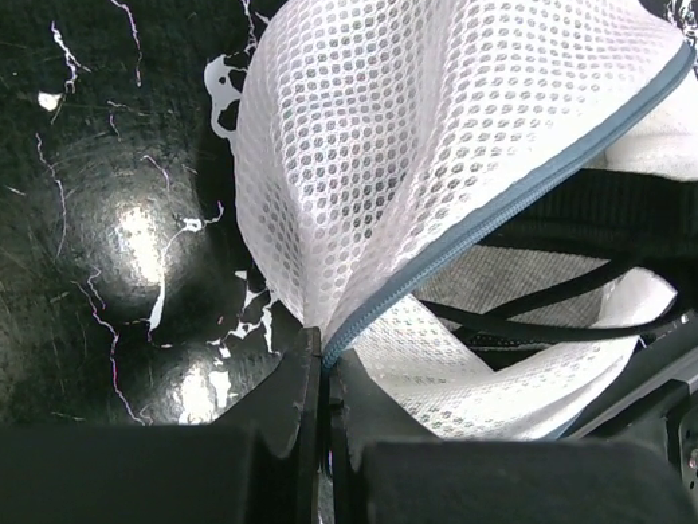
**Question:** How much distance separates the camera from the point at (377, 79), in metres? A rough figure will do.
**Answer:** approximately 0.16 metres

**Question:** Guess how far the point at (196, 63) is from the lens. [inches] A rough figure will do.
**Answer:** approximately 7 inches

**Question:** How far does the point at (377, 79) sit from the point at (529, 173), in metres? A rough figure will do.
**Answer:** approximately 0.06 metres

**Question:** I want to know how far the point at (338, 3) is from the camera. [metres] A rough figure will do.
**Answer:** approximately 0.16 metres

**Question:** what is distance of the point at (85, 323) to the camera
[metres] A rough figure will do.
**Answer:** approximately 0.17 metres

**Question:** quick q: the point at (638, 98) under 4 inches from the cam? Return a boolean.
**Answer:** false

